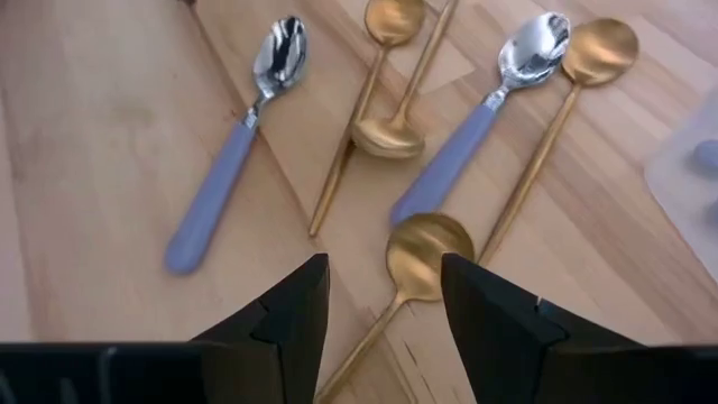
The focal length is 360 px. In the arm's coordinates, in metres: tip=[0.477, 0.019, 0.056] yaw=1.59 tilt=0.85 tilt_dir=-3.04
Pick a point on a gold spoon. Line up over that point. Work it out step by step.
Gold spoon: pixel (426, 253)
Where the gripper would land: (392, 308)
Gap right in the picture ≈ 0.016 m
Gap up in the picture ≈ 0.021 m
Picture right, in the arm's axes = (cos(yaw), sin(yaw)) = (cos(1.59), sin(1.59)) = (-0.019, 1.000)
Picture up, in the arm's axes = (-sin(yaw), cos(yaw)) = (-1.000, -0.019)
Move = gap right * picture right + gap up * picture up = 0.016 * (-0.019, 1.000) + 0.021 * (-1.000, -0.019) = (-0.021, 0.016) m
Target = tip + move = (0.477, 0.019) + (-0.021, 0.016) = (0.456, 0.035) m
Length of the move = sqrt((-0.021)^2 + 0.016^2) = 0.026 m
Lined up before moving (within 0.02 m)? 0.026 >= 0.02, so no
